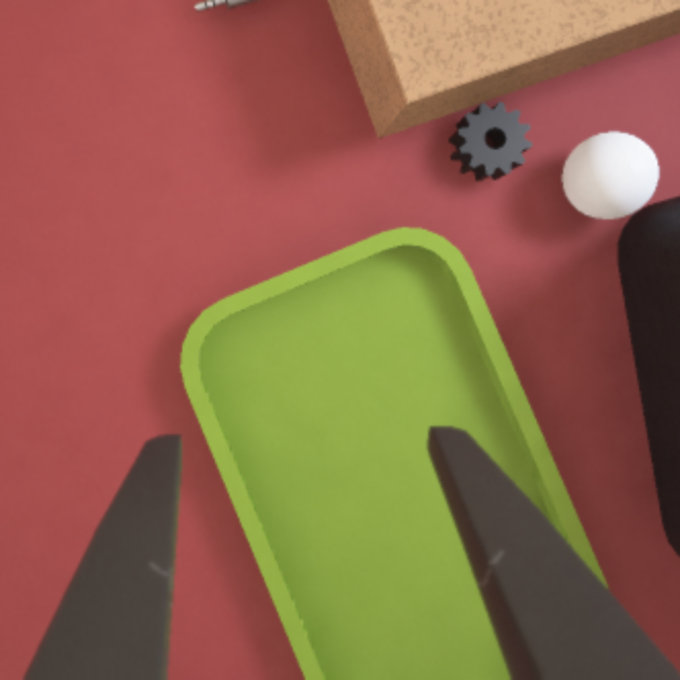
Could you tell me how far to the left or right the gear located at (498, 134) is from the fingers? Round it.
4 inches right
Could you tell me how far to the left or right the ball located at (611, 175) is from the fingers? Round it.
6 inches right
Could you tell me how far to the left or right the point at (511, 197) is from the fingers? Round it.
5 inches right
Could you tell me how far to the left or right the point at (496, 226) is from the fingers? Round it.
4 inches right
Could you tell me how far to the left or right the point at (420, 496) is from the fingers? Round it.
3 inches right
